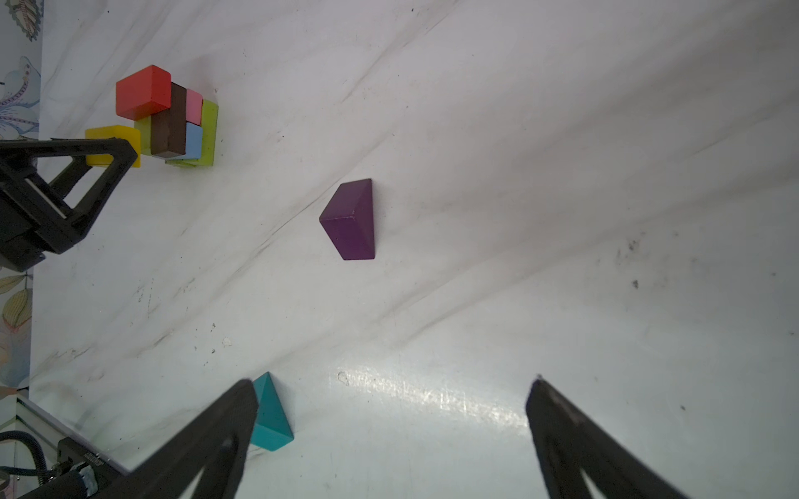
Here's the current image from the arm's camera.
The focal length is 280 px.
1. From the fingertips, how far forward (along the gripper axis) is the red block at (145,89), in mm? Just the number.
210
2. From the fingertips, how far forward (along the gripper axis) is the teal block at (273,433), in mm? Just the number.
77
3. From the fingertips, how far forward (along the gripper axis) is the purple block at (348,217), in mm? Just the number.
112
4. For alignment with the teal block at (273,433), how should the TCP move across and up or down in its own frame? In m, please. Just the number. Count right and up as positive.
[-0.094, -0.153]
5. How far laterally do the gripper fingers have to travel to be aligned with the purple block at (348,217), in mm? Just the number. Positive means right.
-26
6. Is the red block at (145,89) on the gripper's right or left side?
left
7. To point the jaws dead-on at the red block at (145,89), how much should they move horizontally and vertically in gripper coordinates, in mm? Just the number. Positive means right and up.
[-208, 85]
